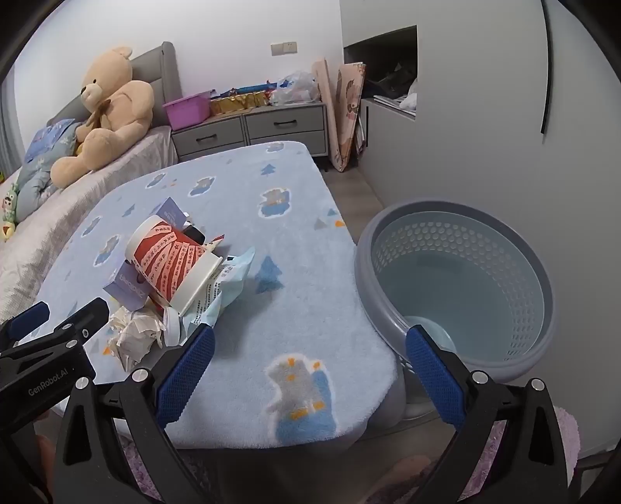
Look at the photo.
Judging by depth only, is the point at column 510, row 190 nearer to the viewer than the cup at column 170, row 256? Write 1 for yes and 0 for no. 0
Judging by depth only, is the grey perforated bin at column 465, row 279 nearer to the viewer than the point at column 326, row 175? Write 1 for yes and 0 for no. 1
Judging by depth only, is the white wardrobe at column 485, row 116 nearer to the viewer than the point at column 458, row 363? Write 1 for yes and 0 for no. 0
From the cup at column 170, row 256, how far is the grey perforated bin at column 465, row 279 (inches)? I get 16.8 in.
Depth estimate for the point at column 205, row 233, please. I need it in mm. Looks like 334 mm.
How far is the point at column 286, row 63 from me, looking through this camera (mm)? About 1196 mm from the camera.
